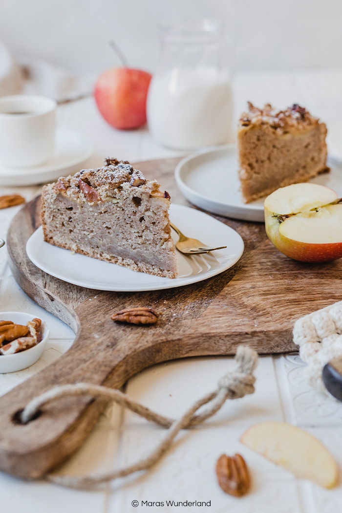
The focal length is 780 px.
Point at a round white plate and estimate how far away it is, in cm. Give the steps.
Position in the image: (141, 280)
Edge pixels: (37, 266), (243, 246)
Size in the image = sqrt((243 - 37)^2 + (266 - 246)^2) = 207 px
Actual size: about 16.3 cm
Distance = focal length * actual size / size in the image = 780 * 16.3 / 207 = 61.4 cm
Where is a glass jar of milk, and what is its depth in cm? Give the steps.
Position in the image: (191, 88)
Edge pixels: (186, 149), (196, 24)
Size in the image = sqrt((196 - 186)^2 + (149 - 24)^2) = 125 px
Actual size: about 14.0 cm
Distance = focal length * actual size / size in the image = 780 * 14.0 / 125 = 87.4 cm
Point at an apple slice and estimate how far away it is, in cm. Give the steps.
Position in the image: (292, 451)
Edge pixels: (249, 427), (337, 474)
Size in the image = sqrt((337 - 249)^2 + (474 - 427)^2) = 100 px
Actual size: about 6.1 cm
Distance = focal length * actual size / size in the image = 780 * 6.1 / 100 = 47.6 cm
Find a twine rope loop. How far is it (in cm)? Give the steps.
Position in the image: (188, 419)
Edge pixels: (22, 421), (254, 380)
Size in the image = sqrt((254 - 22)^2 + (421 - 380)^2) = 236 px
Actual size: about 14.7 cm
Distance = focal length * actual size / size in the image = 780 * 14.7 / 236 = 48.6 cm
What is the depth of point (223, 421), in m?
0.499
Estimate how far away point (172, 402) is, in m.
0.513
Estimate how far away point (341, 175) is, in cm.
76.9
